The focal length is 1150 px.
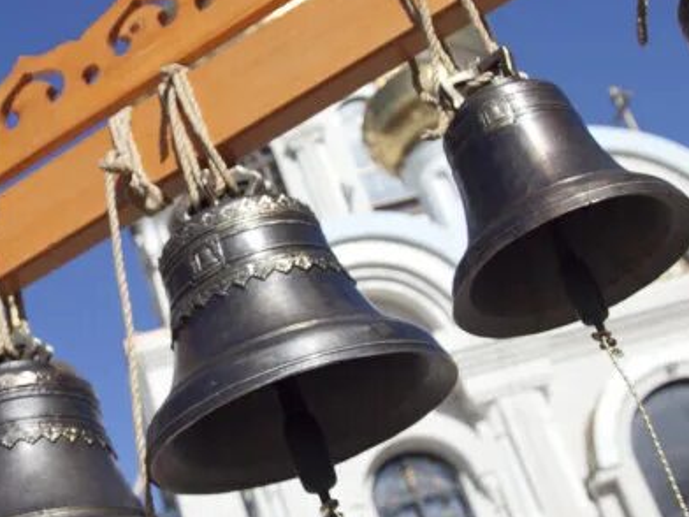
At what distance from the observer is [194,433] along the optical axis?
236 cm

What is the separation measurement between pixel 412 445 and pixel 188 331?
1023cm

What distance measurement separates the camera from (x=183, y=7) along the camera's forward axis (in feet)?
9.45

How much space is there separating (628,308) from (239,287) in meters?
11.6

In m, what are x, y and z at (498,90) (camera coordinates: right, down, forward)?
(0.31, -0.35, 2.51)

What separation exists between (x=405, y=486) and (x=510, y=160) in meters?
10.1

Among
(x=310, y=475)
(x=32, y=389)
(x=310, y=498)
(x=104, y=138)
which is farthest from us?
(x=310, y=498)

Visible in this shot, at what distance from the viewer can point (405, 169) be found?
18.2 meters

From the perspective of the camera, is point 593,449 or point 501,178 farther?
point 593,449

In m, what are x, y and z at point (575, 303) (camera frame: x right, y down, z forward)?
(0.46, 0.09, 2.47)

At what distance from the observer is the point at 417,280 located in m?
12.8

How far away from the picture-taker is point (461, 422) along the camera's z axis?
12368 millimetres

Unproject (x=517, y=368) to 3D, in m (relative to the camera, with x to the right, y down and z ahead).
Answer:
(1.74, 1.14, 12.49)

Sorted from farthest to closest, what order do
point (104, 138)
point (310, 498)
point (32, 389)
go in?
point (310, 498) → point (104, 138) → point (32, 389)

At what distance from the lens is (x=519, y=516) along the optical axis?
38.9 feet

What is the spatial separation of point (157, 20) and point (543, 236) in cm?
109

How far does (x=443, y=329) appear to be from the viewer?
12614 mm

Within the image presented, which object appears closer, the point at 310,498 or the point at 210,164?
the point at 210,164

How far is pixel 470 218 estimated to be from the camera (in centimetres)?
255

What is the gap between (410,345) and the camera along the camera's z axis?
2.09 meters

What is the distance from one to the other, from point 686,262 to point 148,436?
13.6 m

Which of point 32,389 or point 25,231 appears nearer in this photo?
point 32,389

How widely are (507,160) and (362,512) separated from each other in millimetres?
9703
